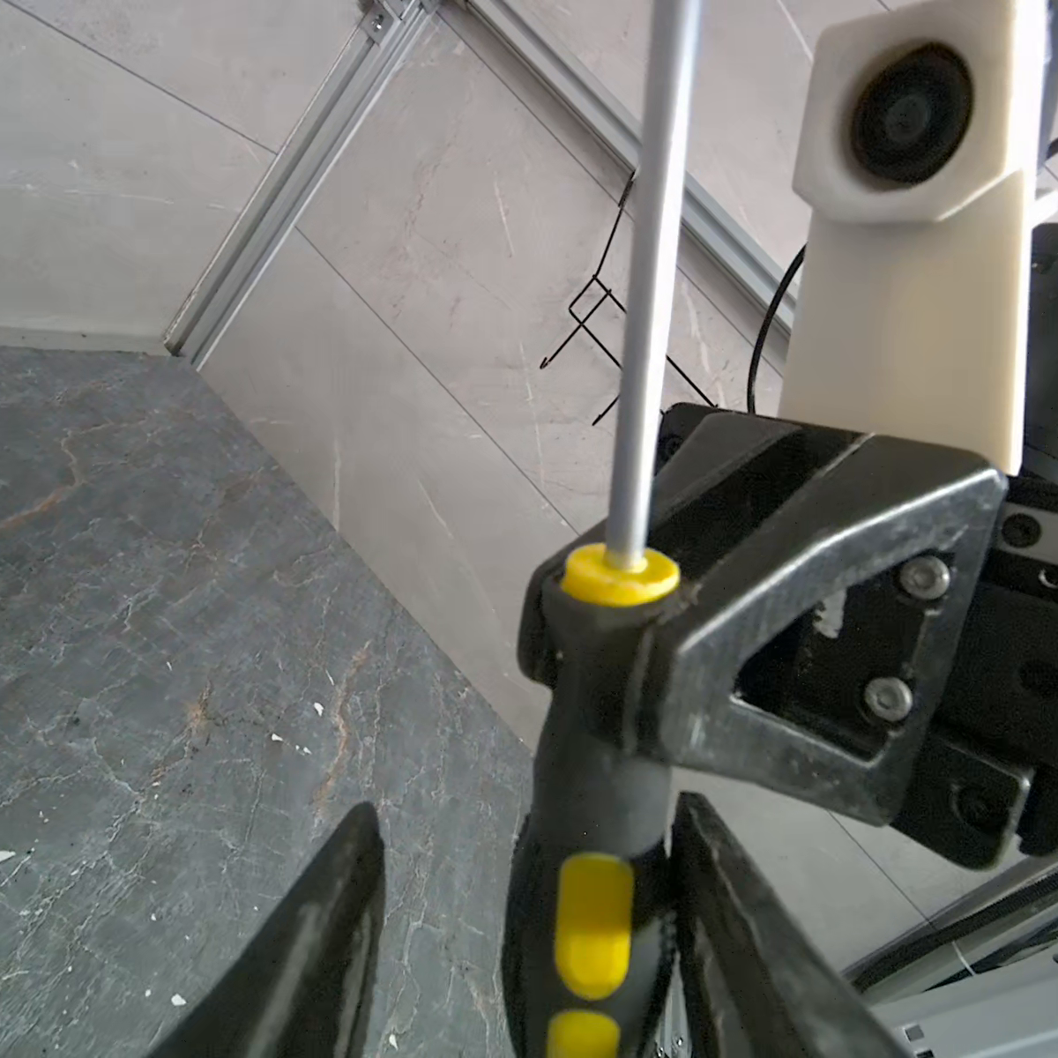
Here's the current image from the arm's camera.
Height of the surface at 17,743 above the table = 0 in
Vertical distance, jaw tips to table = 12 in
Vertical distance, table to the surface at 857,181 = 16 in
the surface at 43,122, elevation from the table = 7 in
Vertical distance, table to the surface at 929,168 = 16 in
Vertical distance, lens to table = 14 in
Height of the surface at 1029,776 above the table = 14 in
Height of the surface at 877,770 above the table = 13 in
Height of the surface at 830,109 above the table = 16 in
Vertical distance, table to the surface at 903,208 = 16 in
